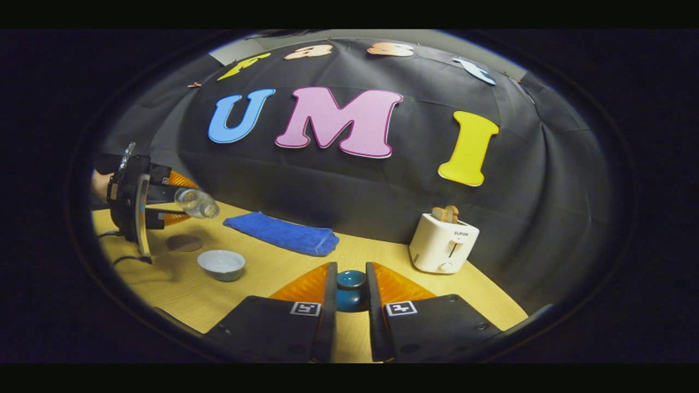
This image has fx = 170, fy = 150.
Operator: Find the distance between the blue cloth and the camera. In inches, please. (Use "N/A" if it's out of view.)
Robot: Somewhere near 17.6 in.
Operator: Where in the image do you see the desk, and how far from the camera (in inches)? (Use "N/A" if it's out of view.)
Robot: (262, 284), 8.9 in
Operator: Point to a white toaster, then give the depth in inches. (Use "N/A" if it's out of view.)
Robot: (444, 250), 12.8 in
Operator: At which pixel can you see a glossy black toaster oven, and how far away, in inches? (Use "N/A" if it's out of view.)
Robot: N/A
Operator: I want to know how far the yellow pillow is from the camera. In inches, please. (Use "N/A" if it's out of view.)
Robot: N/A
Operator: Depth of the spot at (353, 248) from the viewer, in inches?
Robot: That's 18.1 in.
